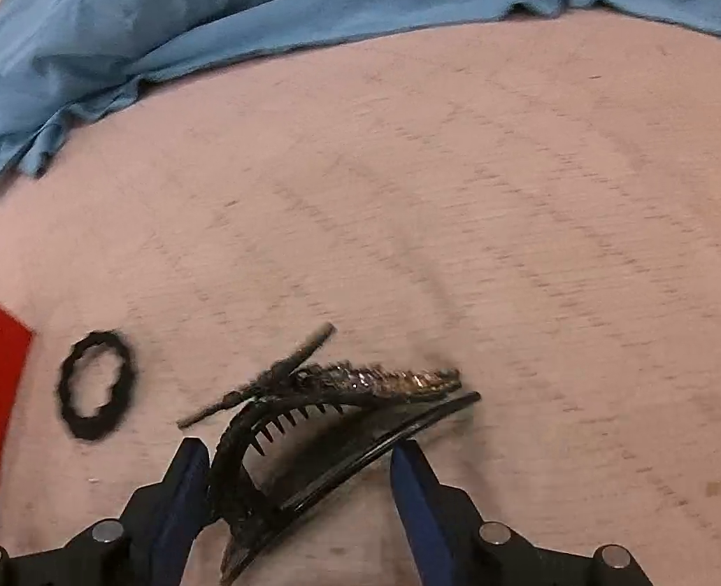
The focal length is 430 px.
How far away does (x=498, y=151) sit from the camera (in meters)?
0.201

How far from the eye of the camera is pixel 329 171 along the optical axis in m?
0.222

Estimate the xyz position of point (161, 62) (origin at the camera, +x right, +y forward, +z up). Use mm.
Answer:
(-197, 372, 251)

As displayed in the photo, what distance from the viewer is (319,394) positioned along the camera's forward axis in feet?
0.412

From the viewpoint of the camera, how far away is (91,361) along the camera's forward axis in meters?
0.194

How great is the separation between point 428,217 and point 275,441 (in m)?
0.114

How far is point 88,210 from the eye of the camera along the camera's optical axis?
27.9 cm

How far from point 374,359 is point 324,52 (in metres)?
0.267

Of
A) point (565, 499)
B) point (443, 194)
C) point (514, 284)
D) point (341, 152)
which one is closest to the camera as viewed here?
point (565, 499)

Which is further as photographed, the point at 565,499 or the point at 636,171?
the point at 636,171

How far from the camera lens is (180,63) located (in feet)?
1.207

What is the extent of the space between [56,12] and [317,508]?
534 millimetres

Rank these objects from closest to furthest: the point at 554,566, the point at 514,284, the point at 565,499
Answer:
the point at 554,566, the point at 565,499, the point at 514,284

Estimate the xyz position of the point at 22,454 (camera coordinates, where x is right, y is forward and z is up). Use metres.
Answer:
(-0.187, 0.172, -0.087)

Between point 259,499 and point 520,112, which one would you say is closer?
point 259,499

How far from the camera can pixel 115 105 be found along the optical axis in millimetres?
388

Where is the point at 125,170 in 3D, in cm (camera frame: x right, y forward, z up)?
(-18.1, 29.4, 10.2)

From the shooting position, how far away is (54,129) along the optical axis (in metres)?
0.369

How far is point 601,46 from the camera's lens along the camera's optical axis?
0.238 metres

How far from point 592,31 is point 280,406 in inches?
13.42

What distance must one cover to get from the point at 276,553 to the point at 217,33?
1.385 ft

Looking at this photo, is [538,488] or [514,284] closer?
[538,488]

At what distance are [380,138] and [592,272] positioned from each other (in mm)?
131
